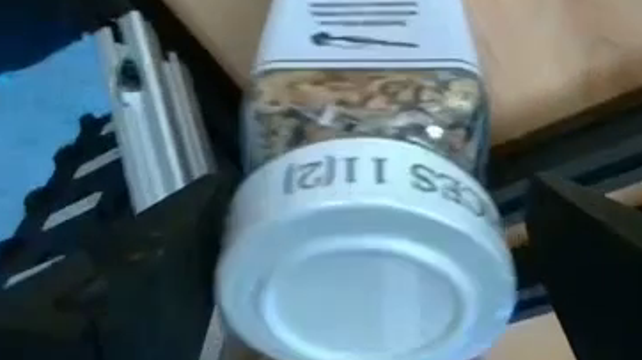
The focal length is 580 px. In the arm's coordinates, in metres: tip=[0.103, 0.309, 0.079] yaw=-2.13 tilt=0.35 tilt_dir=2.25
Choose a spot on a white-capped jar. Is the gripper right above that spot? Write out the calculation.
White-capped jar: at (364, 206)
Spot straight below the gripper: (389, 193)
Gap right in the image ≈ -0.003 m
Gap up in the image ≈ 0.022 m, ignoring height (the point only appears below the landing spot because of the viewpoint)
Image right, in the arm's axes = (cos(yaw), sin(yaw)) = (cos(-2.13), sin(-2.13)) = (-0.531, -0.848)
Image up, in the arm's axes = (-sin(yaw), cos(yaw)) = (0.848, -0.531)
Move = gap right · image right + gap up · image up = -0.003 · (-0.531, -0.848) + 0.022 · (0.848, -0.531) = (0.020, -0.009) m
Target = tip + move = (0.103, 0.309) + (0.020, -0.009) = (0.123, 0.300) m
Length of the move = √(0.020² + (-0.009)²) = 0.022 m
Lined up (within 0.02 m)? 0.022 ≥ 0.02, so no
